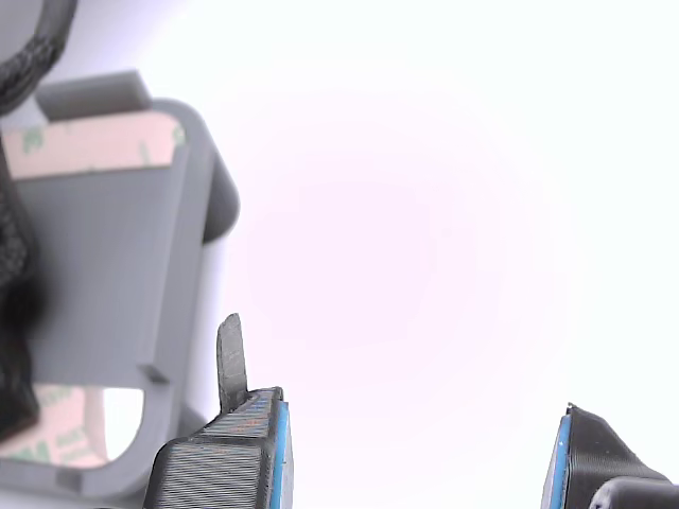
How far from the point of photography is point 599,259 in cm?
30.4

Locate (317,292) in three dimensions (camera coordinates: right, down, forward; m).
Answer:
(-0.014, 0.009, 0.312)

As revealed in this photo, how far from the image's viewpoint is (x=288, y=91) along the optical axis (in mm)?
364

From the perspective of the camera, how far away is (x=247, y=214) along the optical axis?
33.4 cm

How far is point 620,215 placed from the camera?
31.2 centimetres

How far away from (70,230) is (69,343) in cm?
4.9

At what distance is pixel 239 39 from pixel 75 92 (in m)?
0.123

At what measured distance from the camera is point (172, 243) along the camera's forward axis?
250 mm

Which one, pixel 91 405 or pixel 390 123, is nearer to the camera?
pixel 91 405

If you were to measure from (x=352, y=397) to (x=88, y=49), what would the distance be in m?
0.271

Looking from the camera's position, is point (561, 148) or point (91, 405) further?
point (561, 148)

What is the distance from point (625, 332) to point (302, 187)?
16.0cm

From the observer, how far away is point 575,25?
1.202 feet

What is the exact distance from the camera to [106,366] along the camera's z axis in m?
0.252

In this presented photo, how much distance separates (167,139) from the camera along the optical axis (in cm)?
29.0

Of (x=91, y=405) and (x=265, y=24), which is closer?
(x=91, y=405)

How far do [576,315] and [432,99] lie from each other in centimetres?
13.1

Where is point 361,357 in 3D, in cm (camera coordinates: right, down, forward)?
(0.4, 3.5, 29.7)

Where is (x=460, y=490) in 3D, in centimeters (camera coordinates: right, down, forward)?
(4.2, 8.4, 26.8)

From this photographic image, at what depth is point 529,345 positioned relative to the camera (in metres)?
0.291

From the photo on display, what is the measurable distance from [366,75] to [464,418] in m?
0.182
